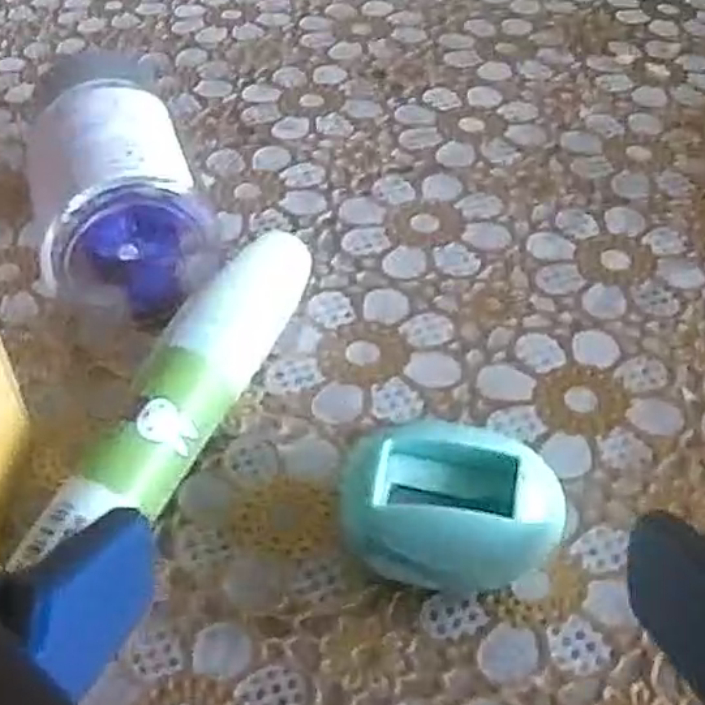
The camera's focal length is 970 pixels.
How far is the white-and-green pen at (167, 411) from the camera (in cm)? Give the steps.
Real size ≈ 1.7 cm
Endpoints: (135, 389), (207, 439)
Size in the image = √((207 − 135)² + (439 − 389)²) = 88 px
Distance = focal length × real size / size in the image = 970 × 1.7 / 88 = 18.7 cm
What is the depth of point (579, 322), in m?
0.221
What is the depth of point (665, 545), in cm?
11.2
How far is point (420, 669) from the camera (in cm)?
16.2
